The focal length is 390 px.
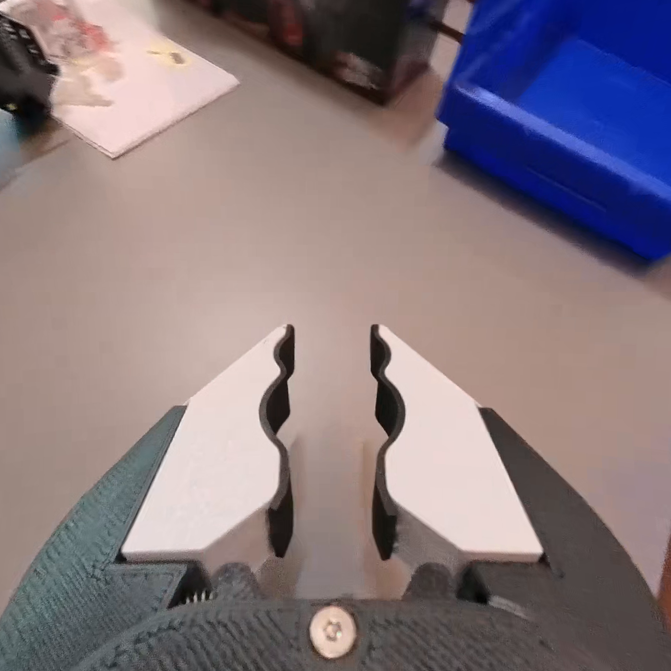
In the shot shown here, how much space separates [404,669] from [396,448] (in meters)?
0.04

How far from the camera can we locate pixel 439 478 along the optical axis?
0.07 metres

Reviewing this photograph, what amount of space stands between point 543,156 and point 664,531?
0.24 metres

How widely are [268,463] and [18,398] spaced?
18.1cm

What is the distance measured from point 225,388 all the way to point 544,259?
0.26 meters

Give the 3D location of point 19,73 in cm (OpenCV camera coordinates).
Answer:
(-19.7, -16.0, 25.1)

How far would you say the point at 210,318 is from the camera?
0.730 feet

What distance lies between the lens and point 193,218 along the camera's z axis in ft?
0.84

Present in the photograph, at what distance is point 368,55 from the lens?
1.044ft

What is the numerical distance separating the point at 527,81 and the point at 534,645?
0.47m

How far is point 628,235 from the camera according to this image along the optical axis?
0.28 metres

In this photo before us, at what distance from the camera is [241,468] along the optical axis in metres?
0.07

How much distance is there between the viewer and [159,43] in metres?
0.34

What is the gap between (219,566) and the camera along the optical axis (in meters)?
0.06

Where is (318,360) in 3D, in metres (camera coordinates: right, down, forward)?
(-0.010, 0.016, 0.219)

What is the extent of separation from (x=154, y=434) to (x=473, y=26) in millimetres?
303

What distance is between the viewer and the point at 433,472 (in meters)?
0.07

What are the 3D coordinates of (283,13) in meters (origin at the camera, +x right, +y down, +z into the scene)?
(-0.043, -0.258, 0.334)
